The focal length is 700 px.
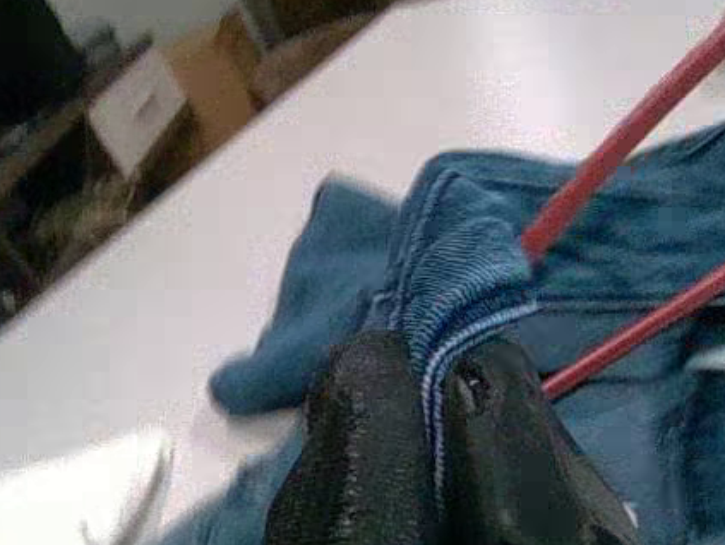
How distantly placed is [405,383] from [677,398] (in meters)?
0.193

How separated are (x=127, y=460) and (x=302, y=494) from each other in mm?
335

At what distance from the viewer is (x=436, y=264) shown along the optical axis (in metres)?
0.094

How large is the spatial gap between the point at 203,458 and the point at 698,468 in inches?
9.19

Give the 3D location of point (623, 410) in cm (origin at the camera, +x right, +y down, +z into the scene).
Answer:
(9.0, 4.8, 23.4)

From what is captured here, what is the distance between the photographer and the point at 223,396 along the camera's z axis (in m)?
0.346

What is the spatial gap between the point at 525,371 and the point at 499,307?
0.012 m

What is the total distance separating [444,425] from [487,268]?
0.079ft

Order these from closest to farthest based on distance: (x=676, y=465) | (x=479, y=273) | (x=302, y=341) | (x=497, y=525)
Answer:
(x=497, y=525) < (x=479, y=273) < (x=676, y=465) < (x=302, y=341)

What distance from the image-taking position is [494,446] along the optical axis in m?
0.066

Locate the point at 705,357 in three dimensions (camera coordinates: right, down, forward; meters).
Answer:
(0.123, 0.031, 0.244)

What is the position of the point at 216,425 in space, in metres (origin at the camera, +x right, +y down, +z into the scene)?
(-0.077, 0.082, 0.364)

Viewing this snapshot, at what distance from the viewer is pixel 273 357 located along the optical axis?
334mm

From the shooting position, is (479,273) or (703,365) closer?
(479,273)

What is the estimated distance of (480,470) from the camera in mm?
63

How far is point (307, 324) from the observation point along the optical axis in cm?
34.3

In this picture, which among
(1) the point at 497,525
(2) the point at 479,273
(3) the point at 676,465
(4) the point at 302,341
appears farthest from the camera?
(4) the point at 302,341

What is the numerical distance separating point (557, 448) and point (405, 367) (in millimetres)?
19

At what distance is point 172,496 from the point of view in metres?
0.335

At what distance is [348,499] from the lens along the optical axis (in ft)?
0.196

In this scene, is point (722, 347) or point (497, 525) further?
point (722, 347)

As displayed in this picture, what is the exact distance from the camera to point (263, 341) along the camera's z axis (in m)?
0.353
